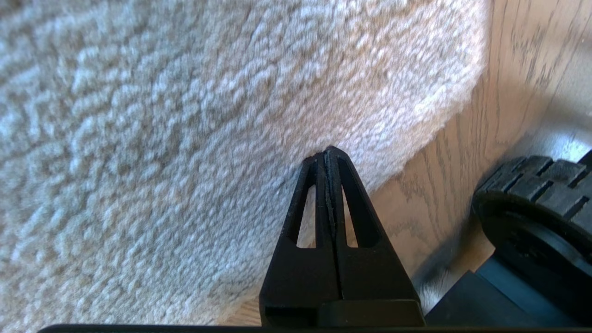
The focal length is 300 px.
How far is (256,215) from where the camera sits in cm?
13.1

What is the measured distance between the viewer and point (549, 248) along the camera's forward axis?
23.9cm

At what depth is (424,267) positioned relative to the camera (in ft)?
0.932

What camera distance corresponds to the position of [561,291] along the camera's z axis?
25.2cm

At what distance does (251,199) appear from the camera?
0.124m

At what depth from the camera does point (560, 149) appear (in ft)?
0.951

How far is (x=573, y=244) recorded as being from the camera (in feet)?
0.743

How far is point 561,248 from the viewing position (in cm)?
23.1

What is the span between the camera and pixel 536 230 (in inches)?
9.75
